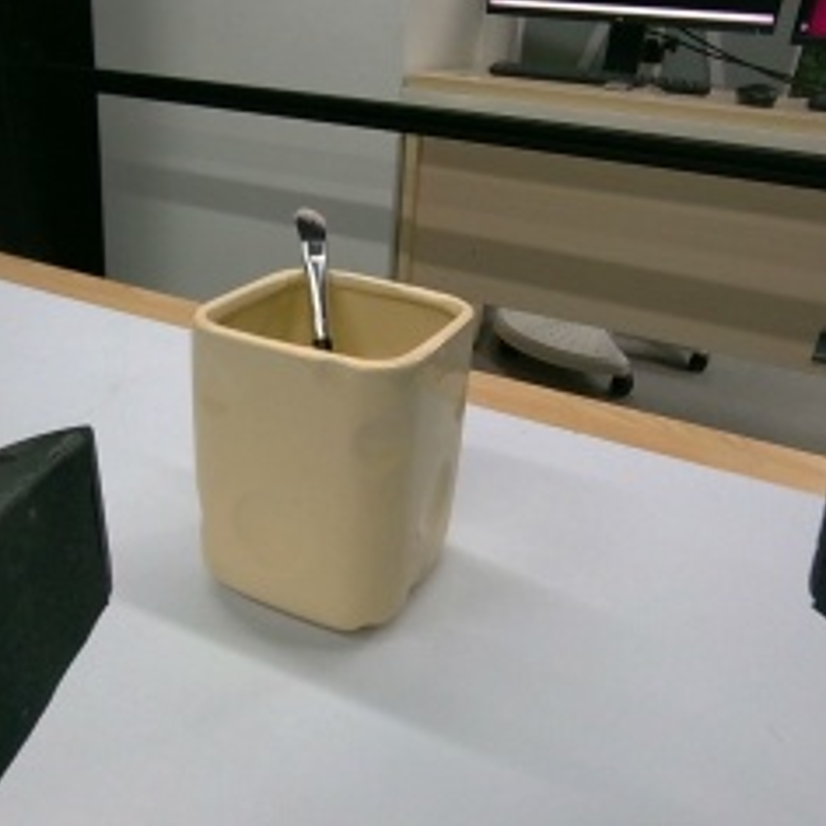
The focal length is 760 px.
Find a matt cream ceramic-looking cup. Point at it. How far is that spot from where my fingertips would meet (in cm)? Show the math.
Where the fingertips would meet: pixel (454, 450), depth ~ 11.2 cm
Matt cream ceramic-looking cup: pixel (334, 449), depth ~ 23.2 cm
Ahead = object depth - fingertip depth = 23.2 - 11.2 = 12.0 cm
Right of the fingertips ~ -2.7 cm
Down from the fingertips ~ 0.7 cm
Distance = sqrt(ahead**2 + right**2 + down**2) = sqrt(12.0**2 + (-2.7)**2 + 0.7**2) = 12.3 cm
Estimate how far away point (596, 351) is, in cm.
188.6
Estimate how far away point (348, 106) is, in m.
1.175
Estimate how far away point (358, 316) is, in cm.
30.1
